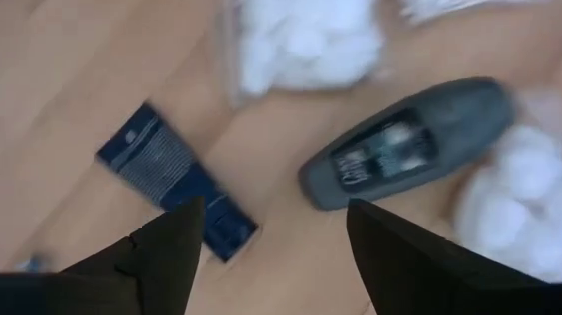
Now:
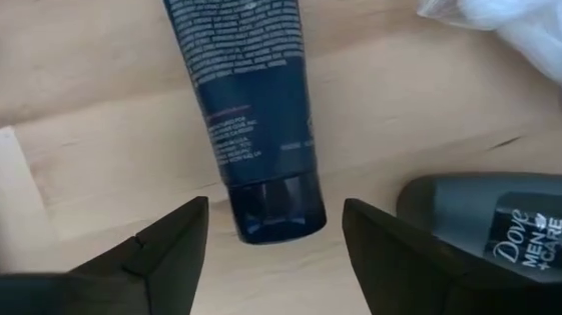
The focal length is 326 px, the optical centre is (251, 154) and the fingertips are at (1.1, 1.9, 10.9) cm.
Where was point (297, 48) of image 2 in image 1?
[190, 160]
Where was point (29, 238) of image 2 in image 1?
out of view
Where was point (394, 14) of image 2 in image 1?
[225, 108]
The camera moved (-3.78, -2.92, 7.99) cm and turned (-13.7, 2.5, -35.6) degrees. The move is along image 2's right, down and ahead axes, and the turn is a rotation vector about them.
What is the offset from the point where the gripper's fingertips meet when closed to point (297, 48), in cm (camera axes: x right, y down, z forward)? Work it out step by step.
Match in image 1: (190, 160)
Lens distortion: small
Corrected for the turn = (190, 160) rotated by (13.7, -2.5, 35.6) degrees = (206, 42)
Parallax in x = 206 − 297 = -91 px
Pixels from centre = 206 − 251 = -45 px
Depth = (focal length × move right − pixels from centre × move ahead) / parallax = (326 × (-3.78) − (-45) × 7.99) / (-91) = (-1232.28 − (-359.55)) / (-91) = -872.73 / (-91) = 9.6 cm
Right of the camera = (x − centre x) × depth / focal length = (297 − 251) × 9.6 / 326 = 1.4 cm
Down from the camera = (y − centre y) × depth / focal length = (48 − 154) × 9.6 / 326 = -3.1 cm
From the fingertips = (right, down, depth) − fingertips = (1.4, -3.1, 9.6) − (1.1, 1.9, 10.9) = (0.3, -5.0, -1.3) cm
Would the fingertips close on that exact spot? no
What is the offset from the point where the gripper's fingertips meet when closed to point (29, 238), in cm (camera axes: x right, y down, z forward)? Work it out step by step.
Match in image 1: out of view, so can't triangulate
Depth ≈ 12.2 cm
Right of the camera = (x − centre x) × depth / focal length = (29 − 251) × 12.2 / 326 = -8.3 cm
Down from the camera = (y − centre y) × depth / focal length = (238 − 154) × 12.2 / 326 = 3.1 cm
From the fingertips = (right, down, depth) − fingertips = (-8.3, 3.1, 12.2) − (1.1, 1.9, 10.9) = (-9.4, 1.2, 1.3) cm
Would the fingertips close on that exact spot? no
